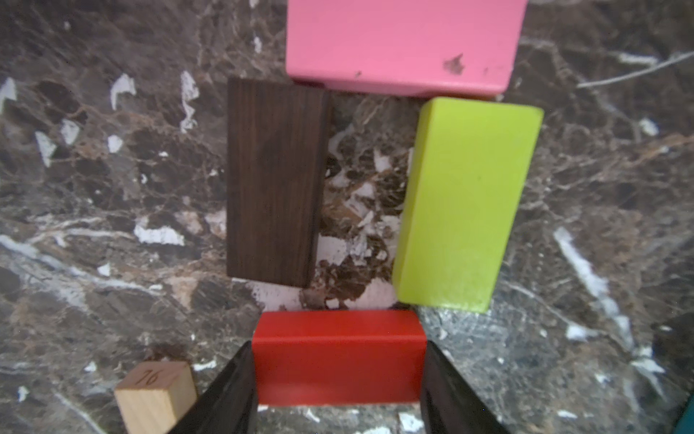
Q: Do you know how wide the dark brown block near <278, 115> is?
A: 1.2 inches.
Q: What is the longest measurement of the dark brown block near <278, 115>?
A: 2.3 inches.
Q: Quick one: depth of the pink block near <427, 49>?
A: 2.5 inches.
